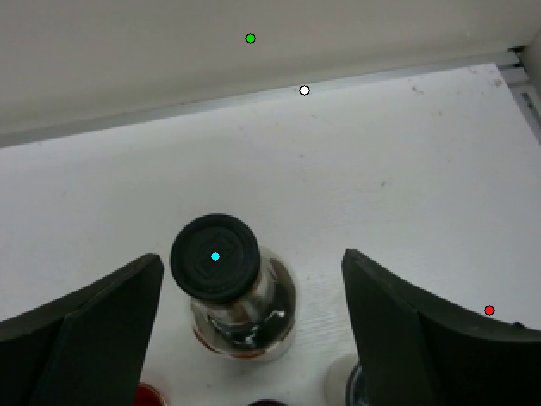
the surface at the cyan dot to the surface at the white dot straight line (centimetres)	38.8
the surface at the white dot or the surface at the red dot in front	surface at the red dot
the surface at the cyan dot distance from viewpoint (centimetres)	12.3
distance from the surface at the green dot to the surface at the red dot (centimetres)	37.5
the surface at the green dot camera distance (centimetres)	41.6
